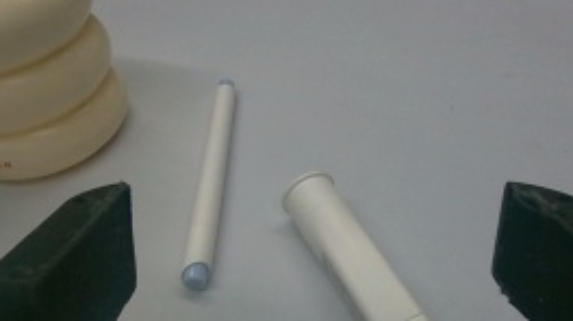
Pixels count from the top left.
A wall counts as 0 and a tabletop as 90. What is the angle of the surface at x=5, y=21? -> 21°.
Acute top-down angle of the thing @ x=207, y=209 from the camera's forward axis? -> 4°.
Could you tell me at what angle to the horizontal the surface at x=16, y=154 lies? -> 78°.
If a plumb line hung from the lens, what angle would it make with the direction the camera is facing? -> 47°.
